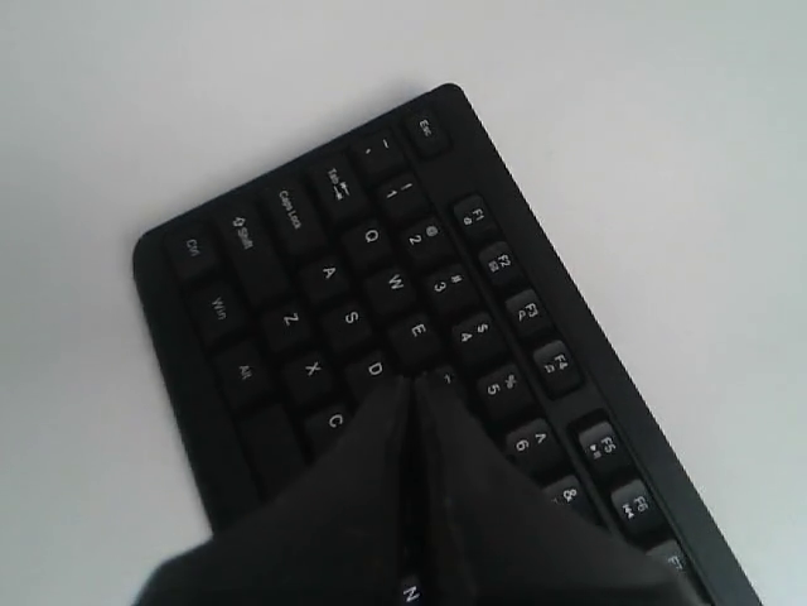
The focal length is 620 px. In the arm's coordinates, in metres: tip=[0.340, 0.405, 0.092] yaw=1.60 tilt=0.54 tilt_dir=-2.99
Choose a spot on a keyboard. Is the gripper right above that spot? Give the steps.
Keyboard: at (391, 253)
Going straight down, the gripper lands at: (422, 424)
Gap right in the image ~ -0.011 m
Gap up in the image ~ 0.059 m
Image right, in the arm's axes = (cos(yaw), sin(yaw)) = (cos(1.60), sin(1.60)) = (-0.029, 1.000)
Image up, in the arm's axes = (-sin(yaw), cos(yaw)) = (-1.000, -0.029)
Move = gap right * image right + gap up * image up = -0.011 * (-0.029, 1.000) + 0.059 * (-1.000, -0.029) = (-0.059, -0.013) m
Goal = tip + move = (0.340, 0.405) + (-0.059, -0.013) = (0.281, 0.392) m
Distance to move = sqrt((-0.059)**2 + (-0.013)**2) = 0.060 m
Lined up (within 0.02 m)? 0.060 >= 0.02, so no
